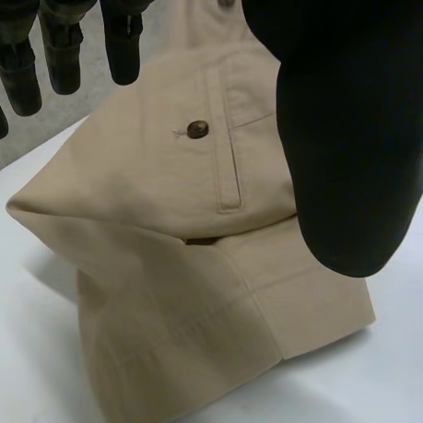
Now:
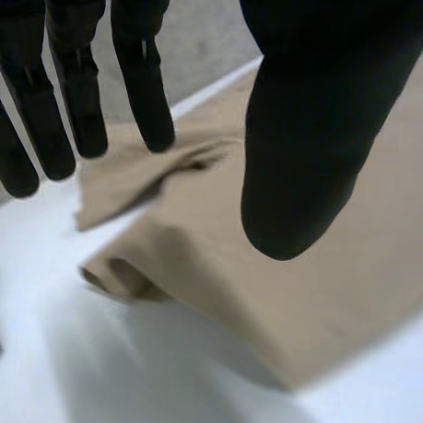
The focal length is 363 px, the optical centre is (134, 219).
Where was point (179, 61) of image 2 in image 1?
[48, 98]
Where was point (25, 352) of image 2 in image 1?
out of view
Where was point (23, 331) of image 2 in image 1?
out of view
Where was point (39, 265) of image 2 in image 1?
out of view
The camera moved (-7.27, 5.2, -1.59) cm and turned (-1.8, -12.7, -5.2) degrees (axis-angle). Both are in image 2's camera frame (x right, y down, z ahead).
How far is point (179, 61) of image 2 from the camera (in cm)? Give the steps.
Match in image 1: (48, 98)
Lens distortion: small
Corrected for the turn = (48, 98) rotated by (1.8, 12.7, 5.2) degrees = (141, 85)
Disparity in x = 141 − 179 = -38 px
Pixels from centre = 141 − 134 = 7 px
Depth = (focal length × move right − pixels from centre × move ahead) / disparity = (363 × (-7.27) − 7 × (-1.59)) / (-38) = (-2639.01 − (-11.13)) / (-38) = -2627.88 / (-38) = 69.2 cm
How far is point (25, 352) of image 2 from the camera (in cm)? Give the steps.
Match in image 1: out of view, so can't triangulate
Depth ≈ 24.9 cm
